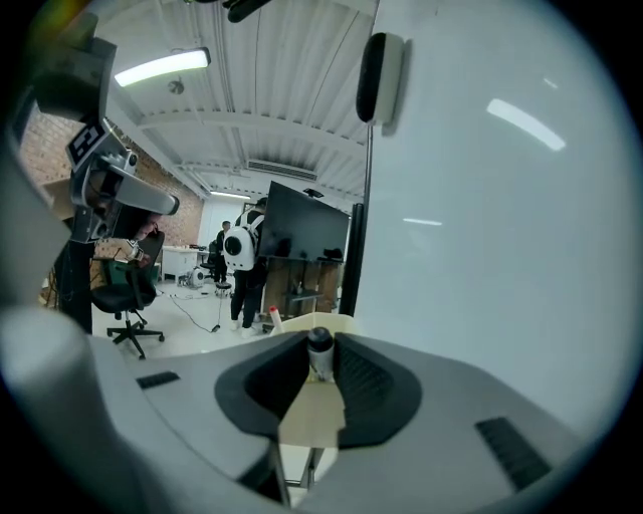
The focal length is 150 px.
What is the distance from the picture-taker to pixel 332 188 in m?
3.986

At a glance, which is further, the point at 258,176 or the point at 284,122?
the point at 258,176

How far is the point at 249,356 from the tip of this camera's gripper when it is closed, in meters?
0.055

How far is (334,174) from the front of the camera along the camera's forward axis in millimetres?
3286

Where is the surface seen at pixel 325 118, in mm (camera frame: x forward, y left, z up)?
(1715, -77, 1928)

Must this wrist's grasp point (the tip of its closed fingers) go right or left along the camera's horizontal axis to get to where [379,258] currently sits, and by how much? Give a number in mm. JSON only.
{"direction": "right", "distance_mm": 71}

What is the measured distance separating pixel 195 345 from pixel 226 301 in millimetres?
1364

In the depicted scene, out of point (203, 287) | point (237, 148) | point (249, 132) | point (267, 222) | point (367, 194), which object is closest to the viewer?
point (367, 194)

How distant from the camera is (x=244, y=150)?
2.521 m

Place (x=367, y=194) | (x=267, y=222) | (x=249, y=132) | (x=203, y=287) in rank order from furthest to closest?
(x=203, y=287)
(x=249, y=132)
(x=267, y=222)
(x=367, y=194)

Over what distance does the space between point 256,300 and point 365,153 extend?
277.6 centimetres

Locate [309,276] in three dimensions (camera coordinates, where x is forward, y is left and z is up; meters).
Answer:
(2.025, 0.130, -0.284)

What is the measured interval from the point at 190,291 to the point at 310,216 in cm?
307.3

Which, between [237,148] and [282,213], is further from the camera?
[237,148]

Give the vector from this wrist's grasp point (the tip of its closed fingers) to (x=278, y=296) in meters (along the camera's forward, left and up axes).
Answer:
(1.905, 0.553, -0.514)

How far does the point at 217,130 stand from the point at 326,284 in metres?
3.212

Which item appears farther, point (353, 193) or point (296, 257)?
point (353, 193)

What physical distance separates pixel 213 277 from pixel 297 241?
3.566 meters

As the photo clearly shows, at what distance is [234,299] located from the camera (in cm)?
174.5

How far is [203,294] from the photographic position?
2641 millimetres

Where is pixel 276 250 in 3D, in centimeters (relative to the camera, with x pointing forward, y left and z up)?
(145.7, 41.9, 4.9)

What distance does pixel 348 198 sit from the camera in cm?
417.5

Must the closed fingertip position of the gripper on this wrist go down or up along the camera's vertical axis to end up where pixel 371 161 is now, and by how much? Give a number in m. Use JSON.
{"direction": "up", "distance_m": 0.181}

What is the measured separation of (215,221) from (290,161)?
2.873m

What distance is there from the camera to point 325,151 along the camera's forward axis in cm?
248.4

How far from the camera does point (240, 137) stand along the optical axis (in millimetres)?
2127

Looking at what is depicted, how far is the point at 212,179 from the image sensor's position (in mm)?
3332
